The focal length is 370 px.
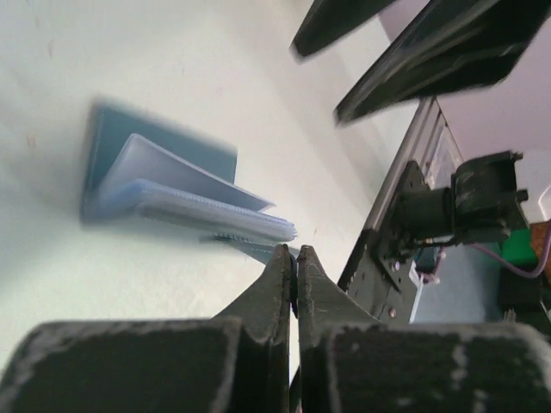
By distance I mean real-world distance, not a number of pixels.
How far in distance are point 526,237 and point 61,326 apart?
83.2 cm

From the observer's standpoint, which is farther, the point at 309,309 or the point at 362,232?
the point at 362,232

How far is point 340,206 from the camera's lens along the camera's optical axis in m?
0.395

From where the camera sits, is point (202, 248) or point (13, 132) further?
point (202, 248)

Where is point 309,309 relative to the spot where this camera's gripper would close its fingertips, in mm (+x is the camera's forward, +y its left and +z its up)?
(-67, 1, -5)

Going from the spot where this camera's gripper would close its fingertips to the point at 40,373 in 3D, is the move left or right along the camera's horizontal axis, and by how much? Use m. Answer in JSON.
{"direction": "left", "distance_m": 0.029}

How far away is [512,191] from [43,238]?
39.9 cm

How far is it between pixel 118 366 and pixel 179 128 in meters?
0.256

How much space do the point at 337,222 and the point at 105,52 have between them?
25.3cm

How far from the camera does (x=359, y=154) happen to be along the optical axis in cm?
44.5

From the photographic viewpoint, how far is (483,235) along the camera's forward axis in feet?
1.268

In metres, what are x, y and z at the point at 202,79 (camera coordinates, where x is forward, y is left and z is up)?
(0.297, 0.057, 0.100)

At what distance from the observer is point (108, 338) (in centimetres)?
3.4

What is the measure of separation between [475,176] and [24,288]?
1.352 ft

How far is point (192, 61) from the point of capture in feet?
0.961

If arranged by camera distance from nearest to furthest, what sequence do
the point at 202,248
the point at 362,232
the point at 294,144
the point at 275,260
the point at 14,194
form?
the point at 275,260 → the point at 14,194 → the point at 202,248 → the point at 294,144 → the point at 362,232

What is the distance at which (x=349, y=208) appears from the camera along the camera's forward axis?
40.7cm

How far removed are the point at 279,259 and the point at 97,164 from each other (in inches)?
6.12

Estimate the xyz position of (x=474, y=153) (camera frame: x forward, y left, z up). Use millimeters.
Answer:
(706, -396, 105)

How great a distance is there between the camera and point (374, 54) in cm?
52.5

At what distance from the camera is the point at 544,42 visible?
0.540m

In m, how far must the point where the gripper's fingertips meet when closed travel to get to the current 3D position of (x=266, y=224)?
0.040

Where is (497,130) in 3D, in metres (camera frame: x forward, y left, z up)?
(0.658, -0.412, 0.142)

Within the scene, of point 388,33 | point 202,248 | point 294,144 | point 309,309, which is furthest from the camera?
point 388,33

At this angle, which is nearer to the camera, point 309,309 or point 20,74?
point 309,309

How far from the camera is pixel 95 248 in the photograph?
0.218 m

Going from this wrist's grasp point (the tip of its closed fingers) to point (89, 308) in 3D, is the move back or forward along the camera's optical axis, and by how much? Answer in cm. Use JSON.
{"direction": "forward", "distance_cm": 6.1}
